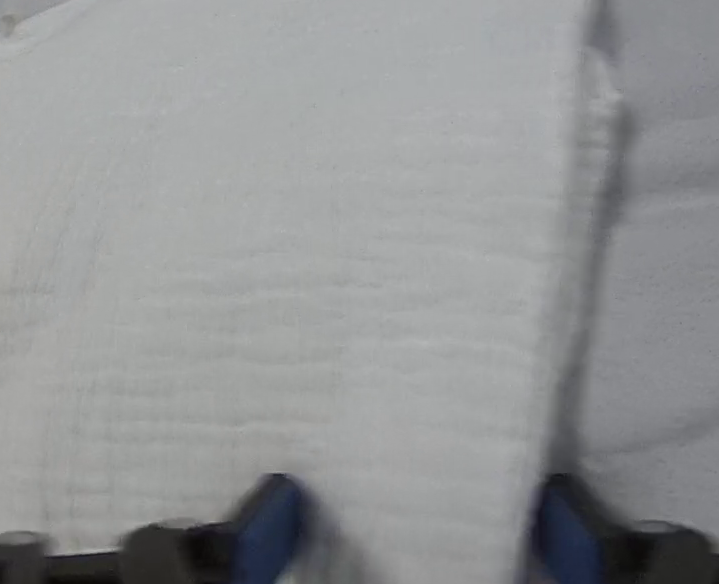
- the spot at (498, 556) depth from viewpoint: 5.0 in
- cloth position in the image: (232, 192)
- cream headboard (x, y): cream headboard not found
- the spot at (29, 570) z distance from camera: 3.2 in
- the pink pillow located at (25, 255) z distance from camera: no pink pillow in view
